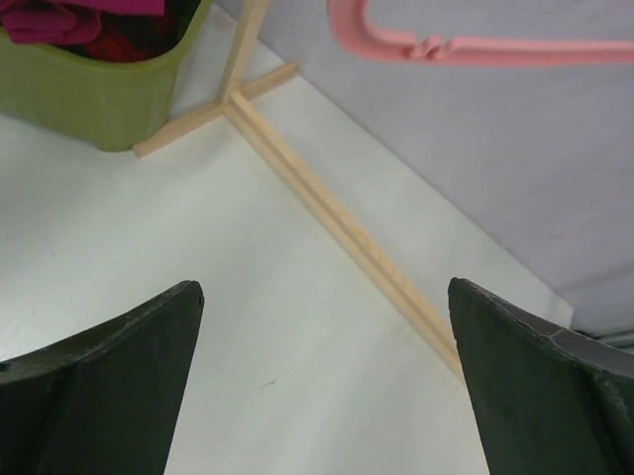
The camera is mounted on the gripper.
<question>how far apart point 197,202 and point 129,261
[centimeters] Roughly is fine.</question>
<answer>10 centimeters</answer>
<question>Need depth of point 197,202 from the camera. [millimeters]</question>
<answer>515 millimeters</answer>
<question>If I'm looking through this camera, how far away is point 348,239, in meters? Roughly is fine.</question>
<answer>0.57 meters</answer>
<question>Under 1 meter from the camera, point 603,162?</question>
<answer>yes</answer>
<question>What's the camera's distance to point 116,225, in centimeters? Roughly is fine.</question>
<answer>47 centimeters</answer>
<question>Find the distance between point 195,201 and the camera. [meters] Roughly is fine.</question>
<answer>0.51 meters</answer>
